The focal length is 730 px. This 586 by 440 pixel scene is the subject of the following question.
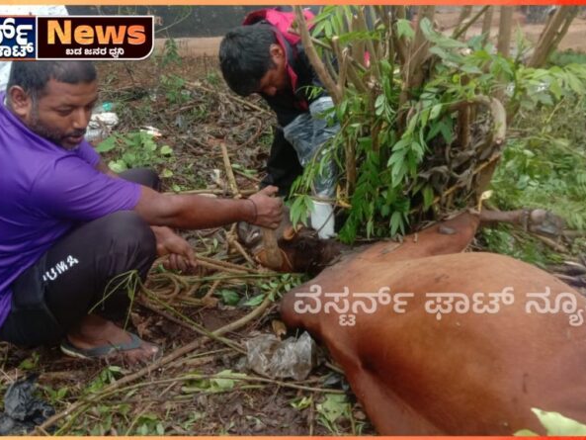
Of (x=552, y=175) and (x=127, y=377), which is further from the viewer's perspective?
(x=552, y=175)

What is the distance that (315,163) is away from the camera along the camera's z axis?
258 cm

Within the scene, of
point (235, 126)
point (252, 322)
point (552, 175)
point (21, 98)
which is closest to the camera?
point (21, 98)

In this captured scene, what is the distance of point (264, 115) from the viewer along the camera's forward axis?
3984 mm

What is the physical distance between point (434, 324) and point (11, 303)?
1.35m

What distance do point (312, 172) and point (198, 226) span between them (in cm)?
43

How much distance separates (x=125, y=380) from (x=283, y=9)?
5.81ft

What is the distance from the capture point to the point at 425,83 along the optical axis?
230cm

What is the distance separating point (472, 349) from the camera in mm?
1782

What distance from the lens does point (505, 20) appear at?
220cm

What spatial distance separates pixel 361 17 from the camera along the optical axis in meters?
2.26

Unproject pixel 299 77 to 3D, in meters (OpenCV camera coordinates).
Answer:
(0.03, -0.57, 2.89)

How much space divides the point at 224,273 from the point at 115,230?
0.69 m

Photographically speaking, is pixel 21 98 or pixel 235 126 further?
pixel 235 126

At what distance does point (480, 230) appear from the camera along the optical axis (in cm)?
281

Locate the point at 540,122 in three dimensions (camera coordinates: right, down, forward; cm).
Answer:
(114, -45, 335)

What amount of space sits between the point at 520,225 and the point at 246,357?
1122 millimetres

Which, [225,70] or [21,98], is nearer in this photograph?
[21,98]

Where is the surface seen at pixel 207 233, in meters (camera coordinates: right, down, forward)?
(-0.38, 0.06, 3.17)

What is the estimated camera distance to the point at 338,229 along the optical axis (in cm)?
276

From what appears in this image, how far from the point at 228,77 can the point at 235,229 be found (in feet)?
2.11

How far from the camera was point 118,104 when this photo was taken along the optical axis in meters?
3.70

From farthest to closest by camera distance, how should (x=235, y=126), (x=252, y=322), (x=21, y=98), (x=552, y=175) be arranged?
(x=235, y=126) > (x=552, y=175) > (x=252, y=322) > (x=21, y=98)
